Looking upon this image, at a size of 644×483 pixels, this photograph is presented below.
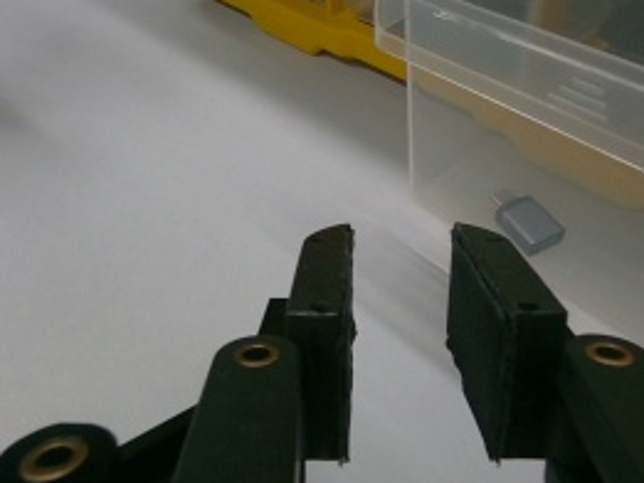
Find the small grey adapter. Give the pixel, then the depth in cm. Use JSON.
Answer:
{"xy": [531, 223], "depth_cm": 15.7}

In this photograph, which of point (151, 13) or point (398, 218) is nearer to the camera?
point (398, 218)

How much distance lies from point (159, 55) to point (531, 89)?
10.81 inches

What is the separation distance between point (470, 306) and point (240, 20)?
0.311 metres

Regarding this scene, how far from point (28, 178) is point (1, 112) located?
0.230ft

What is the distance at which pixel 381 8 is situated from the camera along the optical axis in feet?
0.422

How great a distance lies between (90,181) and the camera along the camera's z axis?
0.258m

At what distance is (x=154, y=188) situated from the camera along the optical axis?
0.249 meters

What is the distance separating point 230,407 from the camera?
2.43 inches

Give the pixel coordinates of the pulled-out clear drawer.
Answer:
(635, 151)

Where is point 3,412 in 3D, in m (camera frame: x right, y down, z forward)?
(-0.104, 0.056, 0.183)

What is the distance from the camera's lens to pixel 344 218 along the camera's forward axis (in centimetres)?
22.2

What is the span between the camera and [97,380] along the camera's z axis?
18.7 cm

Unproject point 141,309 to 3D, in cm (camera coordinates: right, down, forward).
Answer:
(-6.6, 2.5, 20.4)

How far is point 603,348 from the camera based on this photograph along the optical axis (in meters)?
0.070

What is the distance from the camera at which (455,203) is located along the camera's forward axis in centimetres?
17.5

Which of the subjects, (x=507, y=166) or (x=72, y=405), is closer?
(x=507, y=166)

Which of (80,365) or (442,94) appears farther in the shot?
(80,365)

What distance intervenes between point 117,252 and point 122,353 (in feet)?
0.164
